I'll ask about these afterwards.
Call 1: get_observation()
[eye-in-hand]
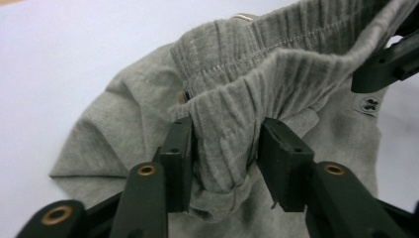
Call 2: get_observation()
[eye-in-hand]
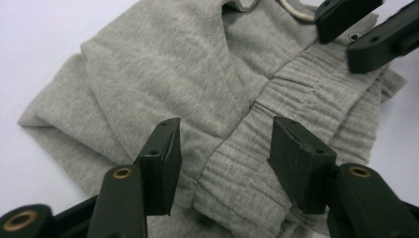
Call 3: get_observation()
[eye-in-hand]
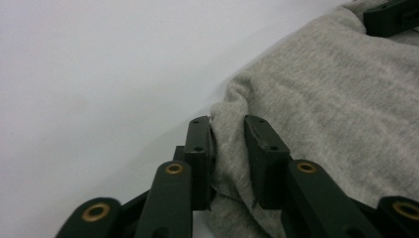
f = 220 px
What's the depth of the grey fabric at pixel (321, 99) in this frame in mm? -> about 143 mm
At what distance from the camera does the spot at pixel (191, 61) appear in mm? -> about 159 mm
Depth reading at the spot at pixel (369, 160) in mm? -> about 106 mm
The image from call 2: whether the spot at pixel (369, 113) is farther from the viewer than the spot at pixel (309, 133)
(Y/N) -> Y
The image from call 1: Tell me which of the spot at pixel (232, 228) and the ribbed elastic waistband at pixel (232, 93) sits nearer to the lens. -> the ribbed elastic waistband at pixel (232, 93)
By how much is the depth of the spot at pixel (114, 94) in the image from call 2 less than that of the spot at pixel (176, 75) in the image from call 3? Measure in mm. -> 26 mm
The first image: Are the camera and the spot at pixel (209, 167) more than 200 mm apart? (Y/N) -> N
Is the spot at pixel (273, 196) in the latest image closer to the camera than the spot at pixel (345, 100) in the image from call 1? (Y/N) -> Y
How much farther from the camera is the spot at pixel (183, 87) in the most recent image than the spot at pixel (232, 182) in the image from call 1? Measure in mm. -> 49 mm
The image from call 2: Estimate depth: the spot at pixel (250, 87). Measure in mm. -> about 130 mm
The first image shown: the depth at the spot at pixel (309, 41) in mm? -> about 112 mm
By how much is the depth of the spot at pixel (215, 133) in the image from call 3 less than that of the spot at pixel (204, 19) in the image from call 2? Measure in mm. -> 45 mm
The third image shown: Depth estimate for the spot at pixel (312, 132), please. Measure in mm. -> about 114 mm
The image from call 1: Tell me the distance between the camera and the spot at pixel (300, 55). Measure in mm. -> about 95 mm
